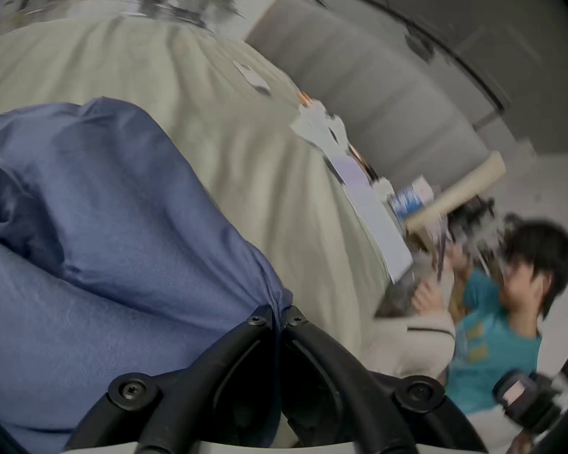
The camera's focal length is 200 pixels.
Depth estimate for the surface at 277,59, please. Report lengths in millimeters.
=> 603 millimeters.
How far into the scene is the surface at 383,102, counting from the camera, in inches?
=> 18.4 inches.
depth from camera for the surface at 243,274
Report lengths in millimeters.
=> 120 millimeters.
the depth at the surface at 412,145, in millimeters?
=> 463 millimeters.
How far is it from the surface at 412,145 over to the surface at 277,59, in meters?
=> 0.580 meters.
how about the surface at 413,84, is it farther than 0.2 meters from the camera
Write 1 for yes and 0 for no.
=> 1
